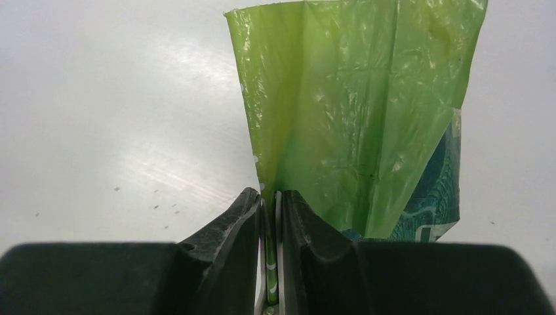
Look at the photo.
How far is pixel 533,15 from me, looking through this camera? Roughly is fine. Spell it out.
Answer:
twenty-six centimetres
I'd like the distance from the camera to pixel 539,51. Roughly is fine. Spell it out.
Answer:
twenty-seven centimetres
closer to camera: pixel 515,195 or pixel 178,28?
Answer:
pixel 178,28
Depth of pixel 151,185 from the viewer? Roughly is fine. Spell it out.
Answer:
twenty-nine centimetres
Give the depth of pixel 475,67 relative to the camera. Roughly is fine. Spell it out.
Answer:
twenty-seven centimetres
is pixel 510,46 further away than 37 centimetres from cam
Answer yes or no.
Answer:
no
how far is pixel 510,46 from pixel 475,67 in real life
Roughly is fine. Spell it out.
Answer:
four centimetres
